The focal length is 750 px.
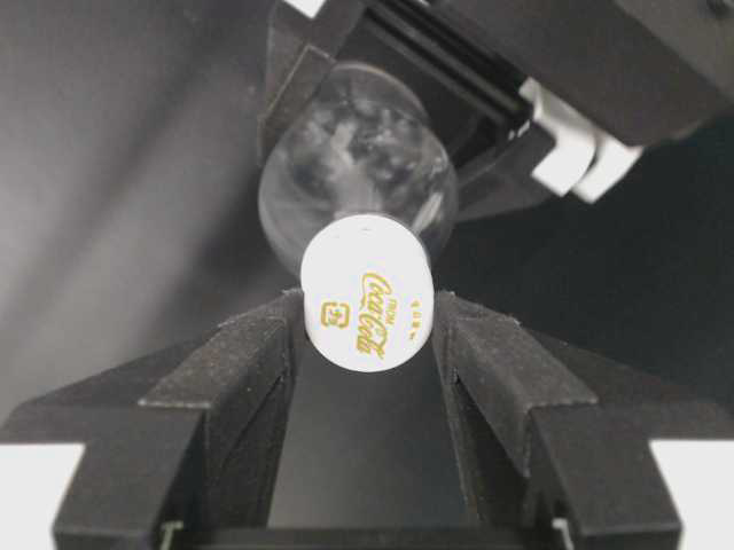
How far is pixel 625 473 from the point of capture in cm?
7.8

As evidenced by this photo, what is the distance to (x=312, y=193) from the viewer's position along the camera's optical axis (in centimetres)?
22.3

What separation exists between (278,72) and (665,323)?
10.04 inches

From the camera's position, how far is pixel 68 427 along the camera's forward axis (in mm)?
81

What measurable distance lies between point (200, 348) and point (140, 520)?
0.037 meters

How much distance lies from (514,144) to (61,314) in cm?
24.9

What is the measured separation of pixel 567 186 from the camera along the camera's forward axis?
0.847 feet

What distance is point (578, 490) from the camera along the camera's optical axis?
80 millimetres

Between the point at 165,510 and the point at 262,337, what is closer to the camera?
the point at 165,510

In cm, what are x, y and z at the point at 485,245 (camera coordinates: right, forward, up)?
(6.2, 37.4, 2.0)

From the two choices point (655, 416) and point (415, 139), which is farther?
point (415, 139)

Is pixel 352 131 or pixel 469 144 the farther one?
pixel 469 144

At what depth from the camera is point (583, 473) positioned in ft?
0.262

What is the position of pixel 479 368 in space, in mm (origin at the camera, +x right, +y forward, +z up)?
(19, 120, -13)

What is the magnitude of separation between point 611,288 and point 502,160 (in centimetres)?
15.7

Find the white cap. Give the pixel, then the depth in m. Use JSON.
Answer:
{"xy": [367, 307], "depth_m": 0.159}

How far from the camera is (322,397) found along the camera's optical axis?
405mm

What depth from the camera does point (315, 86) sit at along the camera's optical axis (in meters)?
0.249
